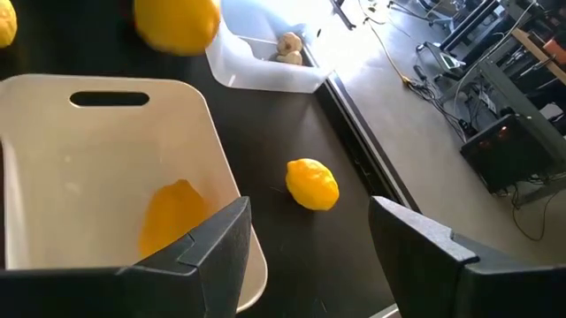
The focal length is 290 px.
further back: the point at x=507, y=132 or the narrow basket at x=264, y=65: point at x=507, y=132
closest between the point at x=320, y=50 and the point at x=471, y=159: point at x=320, y=50
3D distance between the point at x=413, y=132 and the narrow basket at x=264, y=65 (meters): 2.19
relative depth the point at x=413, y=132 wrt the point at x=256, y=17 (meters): 1.83
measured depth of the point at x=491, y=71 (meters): 2.55
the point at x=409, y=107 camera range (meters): 2.53
